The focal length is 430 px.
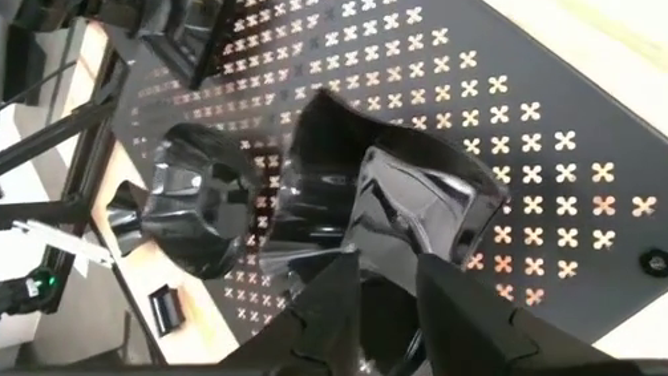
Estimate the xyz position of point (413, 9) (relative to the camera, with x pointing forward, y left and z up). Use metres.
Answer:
(0.178, -0.033, 0.074)

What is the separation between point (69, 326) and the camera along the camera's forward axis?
9.976ft

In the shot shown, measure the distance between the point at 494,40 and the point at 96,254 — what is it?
2.390 feet

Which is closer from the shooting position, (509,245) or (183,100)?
(509,245)

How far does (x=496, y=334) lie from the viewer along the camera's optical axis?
0.207ft

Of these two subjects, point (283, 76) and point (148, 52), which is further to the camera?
point (148, 52)

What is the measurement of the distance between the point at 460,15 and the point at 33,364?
173.13 inches

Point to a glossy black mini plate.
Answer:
[384,209]

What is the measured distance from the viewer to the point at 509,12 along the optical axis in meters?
0.298

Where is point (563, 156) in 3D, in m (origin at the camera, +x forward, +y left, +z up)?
(0.144, -0.079, 0.011)

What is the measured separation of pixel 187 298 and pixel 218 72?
0.398m

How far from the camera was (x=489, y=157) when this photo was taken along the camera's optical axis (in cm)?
16.1

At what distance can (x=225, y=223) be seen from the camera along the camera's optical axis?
0.229 metres

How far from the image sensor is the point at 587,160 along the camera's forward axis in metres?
0.140

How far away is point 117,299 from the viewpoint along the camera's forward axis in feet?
8.346

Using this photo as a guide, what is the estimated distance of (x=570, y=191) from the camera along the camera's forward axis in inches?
5.65

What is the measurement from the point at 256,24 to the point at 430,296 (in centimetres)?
20.0

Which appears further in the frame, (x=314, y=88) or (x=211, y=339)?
(x=211, y=339)
